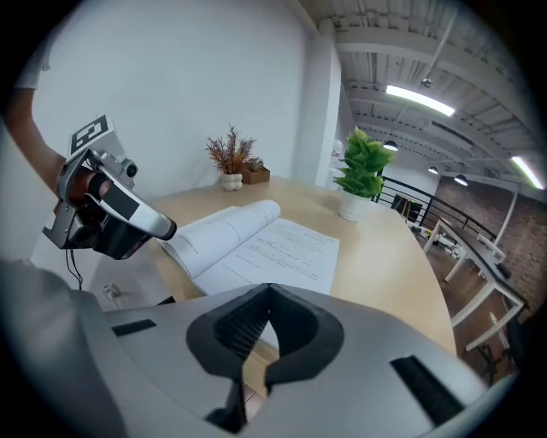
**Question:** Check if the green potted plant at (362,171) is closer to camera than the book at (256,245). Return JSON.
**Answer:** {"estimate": false}

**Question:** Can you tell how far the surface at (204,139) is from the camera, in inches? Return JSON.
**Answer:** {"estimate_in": 22.0}

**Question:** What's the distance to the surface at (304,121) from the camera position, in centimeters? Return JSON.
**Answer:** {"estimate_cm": 117.3}

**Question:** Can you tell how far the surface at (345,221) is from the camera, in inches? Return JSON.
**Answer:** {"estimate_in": 15.8}

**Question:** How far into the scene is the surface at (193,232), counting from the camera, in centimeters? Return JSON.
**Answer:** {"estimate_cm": 20.0}

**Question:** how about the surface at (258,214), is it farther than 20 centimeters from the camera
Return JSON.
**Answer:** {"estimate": true}

